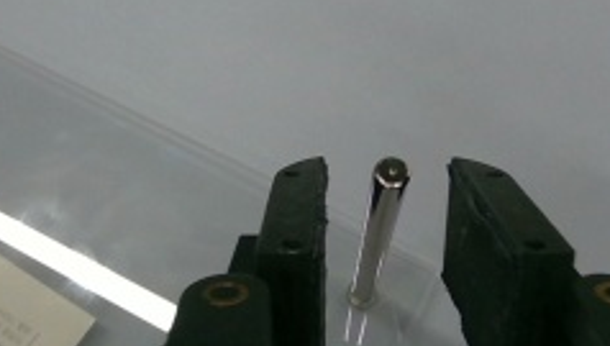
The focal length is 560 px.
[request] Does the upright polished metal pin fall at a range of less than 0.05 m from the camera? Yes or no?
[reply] No.
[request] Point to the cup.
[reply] I'd need a view that shows the cup, and this one doesn't.
